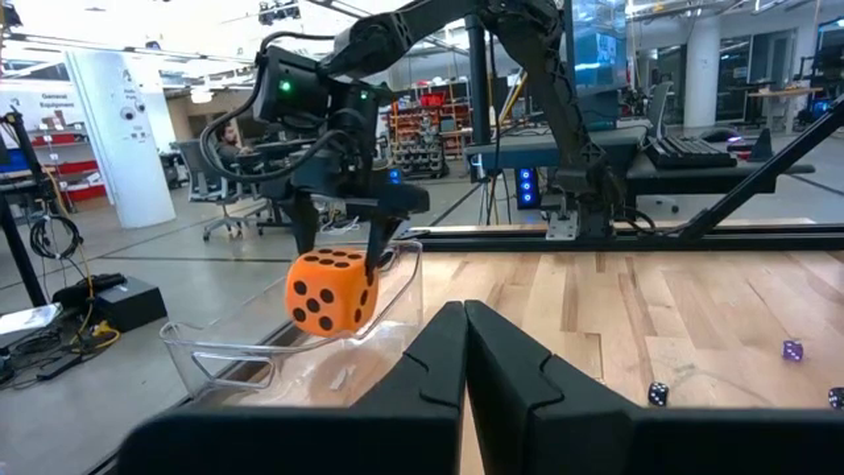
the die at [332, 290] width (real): 0.101 m.
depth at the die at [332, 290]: 0.458 m.
